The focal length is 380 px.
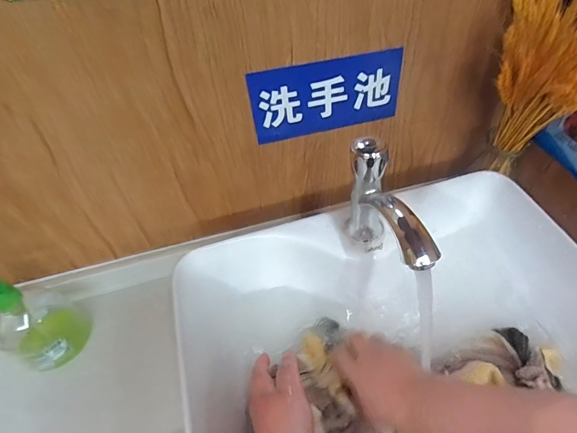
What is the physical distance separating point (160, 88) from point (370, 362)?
371 millimetres

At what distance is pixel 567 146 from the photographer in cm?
49.5

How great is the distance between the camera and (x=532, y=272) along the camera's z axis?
463 millimetres

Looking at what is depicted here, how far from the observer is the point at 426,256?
0.320 metres

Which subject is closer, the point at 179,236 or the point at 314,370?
the point at 314,370

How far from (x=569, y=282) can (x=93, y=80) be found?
1.906ft

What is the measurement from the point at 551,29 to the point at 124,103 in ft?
1.577

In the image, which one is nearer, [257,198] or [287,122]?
[287,122]

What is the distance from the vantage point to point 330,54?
444mm

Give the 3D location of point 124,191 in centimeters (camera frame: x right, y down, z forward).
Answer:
(-20.8, -3.3, 51.4)

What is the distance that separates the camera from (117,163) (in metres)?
0.482

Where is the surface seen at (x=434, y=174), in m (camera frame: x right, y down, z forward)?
(0.259, -0.075, 0.644)

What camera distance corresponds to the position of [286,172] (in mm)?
558

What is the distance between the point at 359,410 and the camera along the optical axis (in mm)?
400

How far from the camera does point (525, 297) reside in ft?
1.524

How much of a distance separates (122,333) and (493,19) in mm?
634

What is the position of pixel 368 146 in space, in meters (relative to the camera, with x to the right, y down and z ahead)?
(0.082, -0.071, 0.377)

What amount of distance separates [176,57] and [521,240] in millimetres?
478

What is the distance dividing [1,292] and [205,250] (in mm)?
226

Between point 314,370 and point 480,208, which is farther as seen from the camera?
point 480,208

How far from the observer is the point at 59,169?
46.6cm
